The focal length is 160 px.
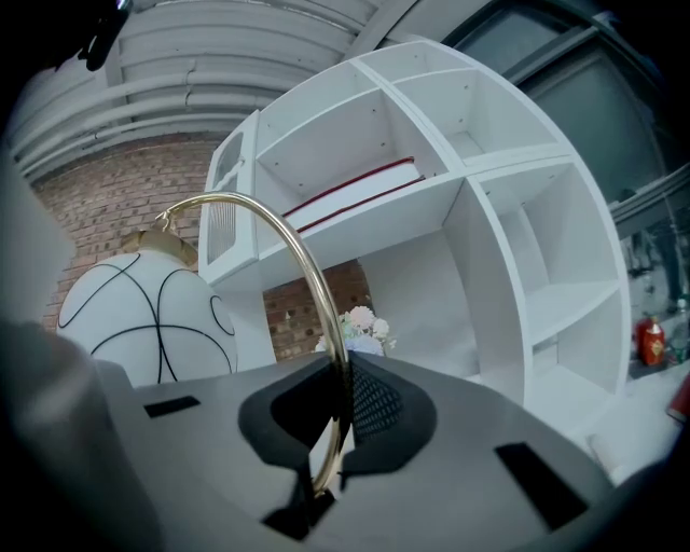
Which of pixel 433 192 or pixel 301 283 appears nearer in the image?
pixel 433 192

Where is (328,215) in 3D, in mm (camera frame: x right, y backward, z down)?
(-29, -264, -97)

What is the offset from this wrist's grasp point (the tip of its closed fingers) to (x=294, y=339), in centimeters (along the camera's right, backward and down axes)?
(-23.9, -62.8, 26.8)

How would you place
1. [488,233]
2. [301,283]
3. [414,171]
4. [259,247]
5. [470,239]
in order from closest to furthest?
[488,233], [414,171], [470,239], [259,247], [301,283]

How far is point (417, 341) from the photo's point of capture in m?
0.749

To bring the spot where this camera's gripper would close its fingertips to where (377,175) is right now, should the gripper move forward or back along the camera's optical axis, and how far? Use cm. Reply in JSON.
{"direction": "forward", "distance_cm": 13.3}

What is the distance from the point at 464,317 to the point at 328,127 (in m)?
0.806

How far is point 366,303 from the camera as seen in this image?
0.987m

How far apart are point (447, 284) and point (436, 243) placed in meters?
0.183

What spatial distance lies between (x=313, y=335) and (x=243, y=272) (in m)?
0.538

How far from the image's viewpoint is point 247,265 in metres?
0.330

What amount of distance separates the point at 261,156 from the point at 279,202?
14.4 cm

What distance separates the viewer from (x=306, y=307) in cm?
80.9

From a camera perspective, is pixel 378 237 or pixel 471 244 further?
pixel 378 237

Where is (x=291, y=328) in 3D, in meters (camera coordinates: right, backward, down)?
(-0.262, -0.743, 0.270)

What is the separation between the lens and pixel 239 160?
14.34 inches

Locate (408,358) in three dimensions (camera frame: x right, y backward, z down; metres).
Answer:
(0.344, -0.804, 0.474)

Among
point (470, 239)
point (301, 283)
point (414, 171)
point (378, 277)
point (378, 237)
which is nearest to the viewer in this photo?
point (414, 171)

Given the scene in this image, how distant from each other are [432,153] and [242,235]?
1.356 ft

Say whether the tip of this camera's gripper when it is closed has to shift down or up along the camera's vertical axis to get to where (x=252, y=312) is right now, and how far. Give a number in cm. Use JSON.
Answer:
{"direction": "down", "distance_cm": 9.6}

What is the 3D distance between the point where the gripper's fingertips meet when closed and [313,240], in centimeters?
23.2

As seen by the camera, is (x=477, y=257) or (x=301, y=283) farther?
(x=301, y=283)

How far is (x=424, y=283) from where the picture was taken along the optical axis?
0.707 meters

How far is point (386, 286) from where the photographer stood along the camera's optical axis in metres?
0.899

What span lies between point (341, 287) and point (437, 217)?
69.1cm

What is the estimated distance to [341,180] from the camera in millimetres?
534

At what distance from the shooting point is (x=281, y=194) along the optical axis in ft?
1.524
